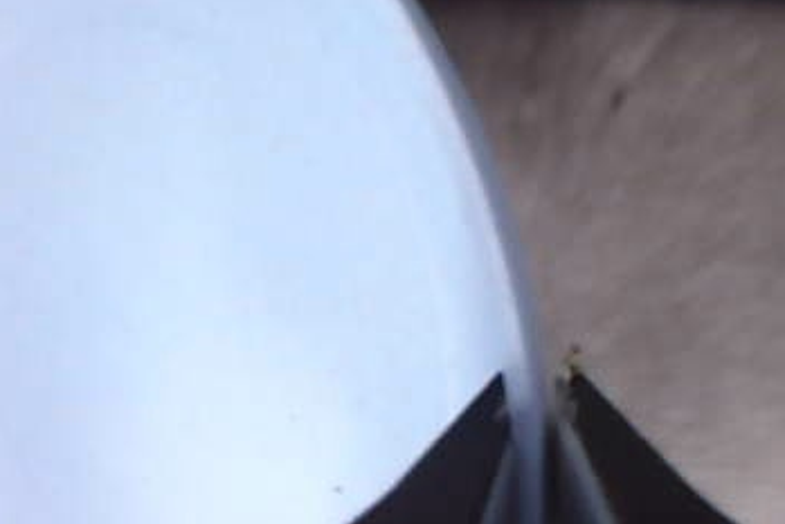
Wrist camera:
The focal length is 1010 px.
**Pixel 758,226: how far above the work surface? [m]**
It's 0.000 m up.

